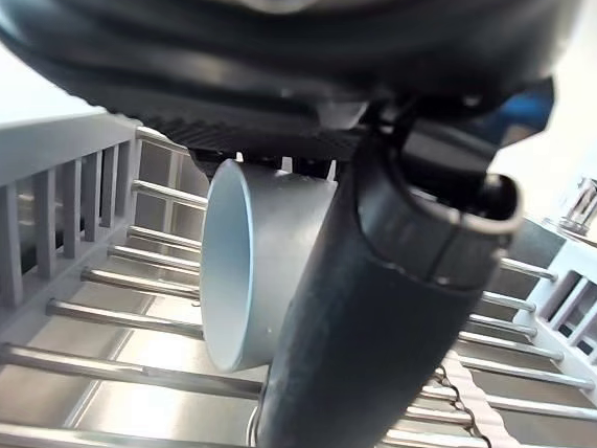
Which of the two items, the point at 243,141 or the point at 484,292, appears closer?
the point at 484,292

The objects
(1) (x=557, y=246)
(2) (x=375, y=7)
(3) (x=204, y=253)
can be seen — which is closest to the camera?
(2) (x=375, y=7)

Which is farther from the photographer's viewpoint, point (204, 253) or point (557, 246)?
point (557, 246)

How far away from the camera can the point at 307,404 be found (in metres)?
0.073

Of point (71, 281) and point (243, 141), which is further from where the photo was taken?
point (71, 281)

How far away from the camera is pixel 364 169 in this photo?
0.058m

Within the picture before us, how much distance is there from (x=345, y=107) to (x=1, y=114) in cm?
14.0

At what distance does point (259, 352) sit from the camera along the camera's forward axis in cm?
9.1

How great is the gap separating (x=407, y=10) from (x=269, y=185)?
0.065 metres

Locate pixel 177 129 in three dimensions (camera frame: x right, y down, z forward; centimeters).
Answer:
(-2.7, -2.1, 7.3)

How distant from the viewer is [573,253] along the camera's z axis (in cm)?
27.1

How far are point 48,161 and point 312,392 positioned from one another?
0.145m

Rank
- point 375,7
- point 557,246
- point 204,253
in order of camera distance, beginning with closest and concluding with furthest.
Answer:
1. point 375,7
2. point 204,253
3. point 557,246

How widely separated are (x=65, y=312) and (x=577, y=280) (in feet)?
1.250

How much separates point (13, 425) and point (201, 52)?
0.403 ft

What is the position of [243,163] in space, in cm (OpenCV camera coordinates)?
(-1.9, -2.0, 10.8)

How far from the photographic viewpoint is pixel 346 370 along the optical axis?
66 millimetres

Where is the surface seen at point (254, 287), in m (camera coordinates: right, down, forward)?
(-0.012, 0.017, 0.086)

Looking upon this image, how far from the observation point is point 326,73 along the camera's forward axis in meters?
0.049

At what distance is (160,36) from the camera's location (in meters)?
0.048

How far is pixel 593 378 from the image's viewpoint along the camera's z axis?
0.739 ft

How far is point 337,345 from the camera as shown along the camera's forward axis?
0.064 meters

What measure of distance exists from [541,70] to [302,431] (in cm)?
8.8
